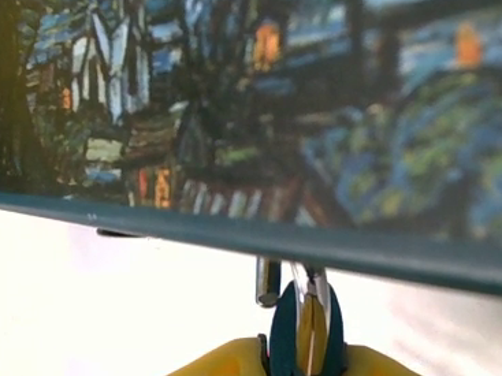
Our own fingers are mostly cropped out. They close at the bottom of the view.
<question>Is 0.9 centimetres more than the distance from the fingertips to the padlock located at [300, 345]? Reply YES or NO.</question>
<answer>NO.</answer>
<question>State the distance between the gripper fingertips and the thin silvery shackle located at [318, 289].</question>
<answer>It measures 1.0 inches.</answer>
